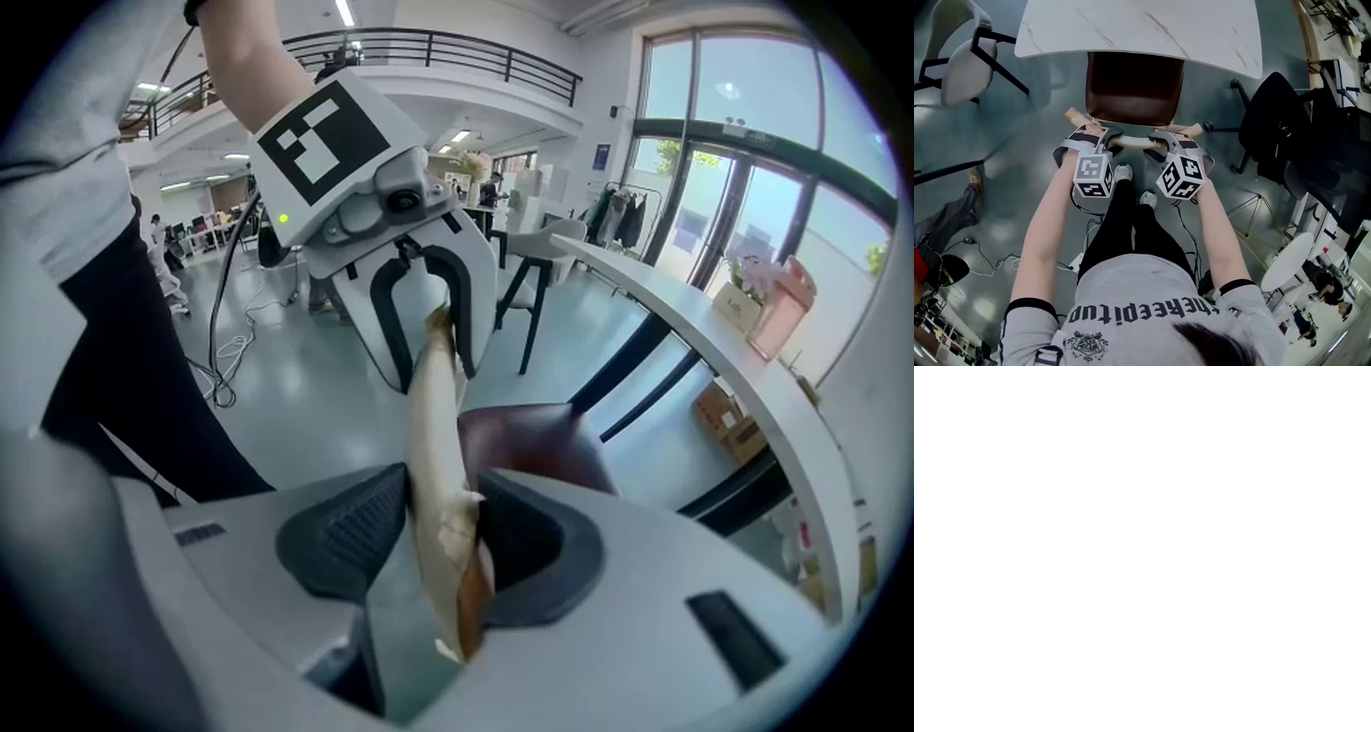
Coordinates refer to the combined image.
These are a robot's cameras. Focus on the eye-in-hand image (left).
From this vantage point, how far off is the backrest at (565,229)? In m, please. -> 0.890
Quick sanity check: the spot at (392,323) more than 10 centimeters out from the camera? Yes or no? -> yes
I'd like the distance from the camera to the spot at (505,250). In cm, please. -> 114.1
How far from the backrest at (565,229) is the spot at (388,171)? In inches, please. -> 45.6
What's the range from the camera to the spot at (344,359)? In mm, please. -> 1146
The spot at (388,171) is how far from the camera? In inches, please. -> 3.2
